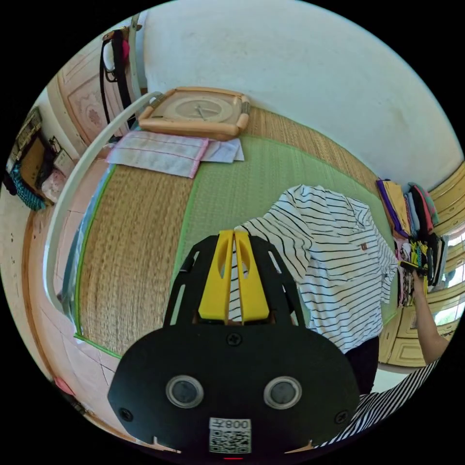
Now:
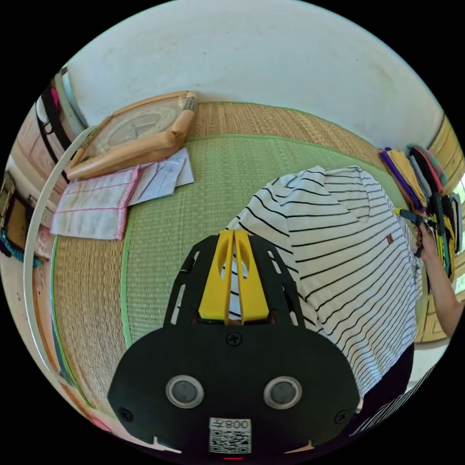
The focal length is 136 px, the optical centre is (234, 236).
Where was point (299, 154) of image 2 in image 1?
[307, 163]
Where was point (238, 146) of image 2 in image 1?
[271, 148]
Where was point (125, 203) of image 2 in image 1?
[199, 158]
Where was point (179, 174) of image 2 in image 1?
[236, 153]
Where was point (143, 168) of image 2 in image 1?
[211, 141]
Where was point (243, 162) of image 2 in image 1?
[273, 159]
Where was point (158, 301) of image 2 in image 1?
[214, 217]
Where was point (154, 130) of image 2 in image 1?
[218, 118]
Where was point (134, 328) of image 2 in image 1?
[189, 233]
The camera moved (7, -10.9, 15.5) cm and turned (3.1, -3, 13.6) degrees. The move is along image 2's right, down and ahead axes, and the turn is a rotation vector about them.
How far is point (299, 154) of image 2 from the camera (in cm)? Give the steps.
Match in image 1: (307, 163)
Lens distortion: too large to triangulate
Estimated depth ≈ 28.2 cm
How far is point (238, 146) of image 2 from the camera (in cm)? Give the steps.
Match in image 1: (271, 148)
Lens distortion: too large to triangulate
Estimated depth ≈ 27.1 cm
